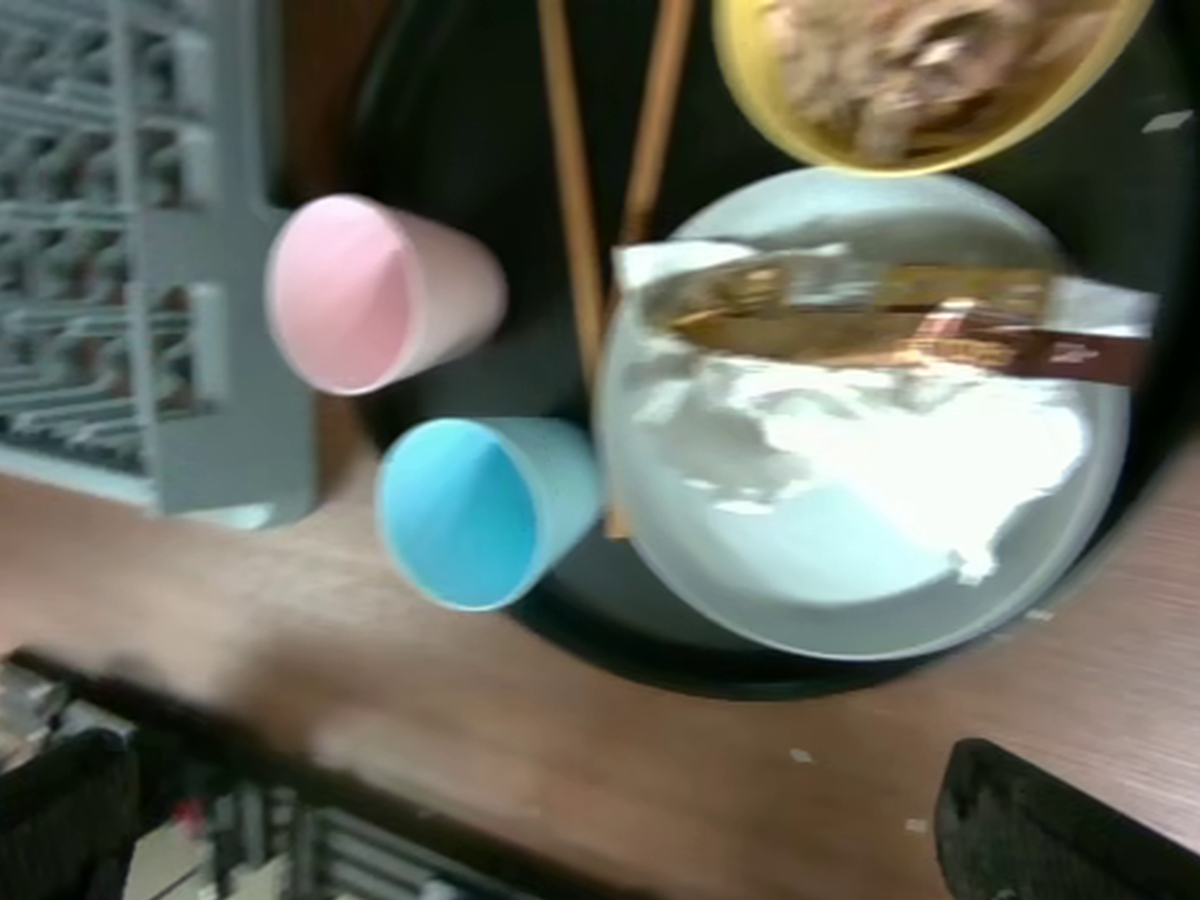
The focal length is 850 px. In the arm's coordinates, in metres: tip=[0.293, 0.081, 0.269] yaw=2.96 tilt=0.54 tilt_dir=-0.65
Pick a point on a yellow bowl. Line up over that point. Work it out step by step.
Yellow bowl: at (815, 144)
Spot straight below the gripper: (856, 447)
Error right in the picture ≈ -0.018 m
Error up in the picture ≈ 0.104 m
Picture right, in the arm's axes = (cos(yaw), sin(yaw)) = (cos(2.96), sin(2.96)) = (-0.984, 0.181)
Picture up, in the arm's axes = (-sin(yaw), cos(yaw)) = (-0.181, -0.984)
Move = error right × picture right + error up × picture up = -0.018 × (-0.984, 0.181) + 0.104 × (-0.181, -0.984) = (-0.001, -0.106) m
Goal = tip + move = (0.293, 0.081) + (-0.001, -0.106) = (0.292, -0.025) m
Length of the move = √((-0.001)² + (-0.106)²) = 0.106 m
Lined up before the move (within 0.02 m)? 0.106 ≥ 0.02, so no
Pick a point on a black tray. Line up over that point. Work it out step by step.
Black tray: at (450, 155)
Spot straight below the gripper: (856, 447)
Error right in the picture ≈ -0.194 m
Error up in the picture ≈ 0.120 m
Picture right, in the arm's axes = (cos(yaw), sin(yaw)) = (cos(2.96), sin(2.96)) = (-0.984, 0.181)
Picture up, in the arm's axes = (-sin(yaw), cos(yaw)) = (-0.181, -0.984)
Move = error right × picture right + error up × picture up = -0.194 × (-0.984, 0.181) + 0.120 × (-0.181, -0.984) = (0.169, -0.153) m
Goal = tip + move = (0.293, 0.081) + (0.169, -0.153) = (0.462, -0.072) m
Length of the move = √(0.169² + (-0.153)²) = 0.228 m
Lined up before the move (within 0.02 m)? 0.228 ≥ 0.02, so no
